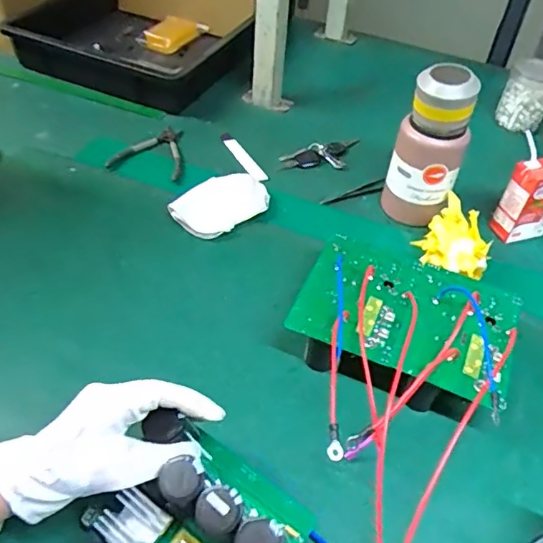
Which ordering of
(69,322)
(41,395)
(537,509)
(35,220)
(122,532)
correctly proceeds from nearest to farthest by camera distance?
1. (122,532)
2. (537,509)
3. (41,395)
4. (69,322)
5. (35,220)

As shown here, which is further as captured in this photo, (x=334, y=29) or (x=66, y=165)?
(x=334, y=29)

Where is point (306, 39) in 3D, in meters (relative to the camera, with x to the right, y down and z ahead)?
(0.072, -0.473, 1.085)

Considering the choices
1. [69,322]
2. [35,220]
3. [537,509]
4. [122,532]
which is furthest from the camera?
[35,220]

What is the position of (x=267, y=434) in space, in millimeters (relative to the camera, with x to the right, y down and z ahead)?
(-4, 155, 507)

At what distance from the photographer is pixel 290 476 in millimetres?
483

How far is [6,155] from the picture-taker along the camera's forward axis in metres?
0.75

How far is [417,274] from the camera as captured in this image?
59.3 cm

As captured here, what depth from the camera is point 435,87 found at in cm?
61.8

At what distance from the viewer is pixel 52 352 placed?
21.90 inches

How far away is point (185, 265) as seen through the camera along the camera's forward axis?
650 mm

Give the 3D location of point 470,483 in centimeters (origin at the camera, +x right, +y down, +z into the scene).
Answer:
(17.5, 18.7, 46.9)

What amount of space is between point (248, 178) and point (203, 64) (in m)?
0.23

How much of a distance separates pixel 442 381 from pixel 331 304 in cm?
13.0

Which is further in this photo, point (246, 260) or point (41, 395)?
point (246, 260)

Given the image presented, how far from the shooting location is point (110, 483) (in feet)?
1.26

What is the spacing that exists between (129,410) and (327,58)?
0.87 m

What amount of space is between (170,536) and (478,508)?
26.0cm

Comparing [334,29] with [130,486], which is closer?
[130,486]

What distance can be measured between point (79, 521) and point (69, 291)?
0.28 m

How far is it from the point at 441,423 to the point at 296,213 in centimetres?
32.9

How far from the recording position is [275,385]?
21.44 inches

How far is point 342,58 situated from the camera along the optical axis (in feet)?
3.52
